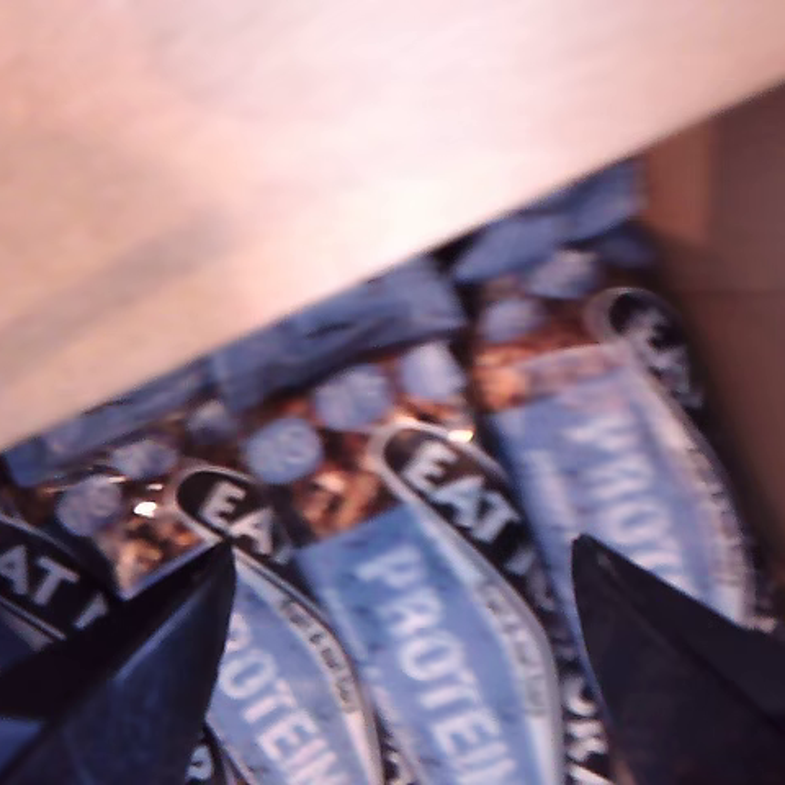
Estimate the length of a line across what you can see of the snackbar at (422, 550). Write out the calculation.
Physical span ≈ 4.0 cm
Edges: (312, 588), (519, 518)
Apparent span = √((519 - 312)² + (588 - 518)²) = 219 px
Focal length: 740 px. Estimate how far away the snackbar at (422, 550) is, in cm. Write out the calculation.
Distance from the camera = focal length × physical span / apparent span = 740 × 4.0 / 219 = 13.5 cm
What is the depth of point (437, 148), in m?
0.067
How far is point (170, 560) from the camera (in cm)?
14.4
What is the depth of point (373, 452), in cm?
12.9
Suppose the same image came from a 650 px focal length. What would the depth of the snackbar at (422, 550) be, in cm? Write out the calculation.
Distance from the camera = focal length × physical span / apparent span = 650 × 4.0 / 219 = 11.9 cm
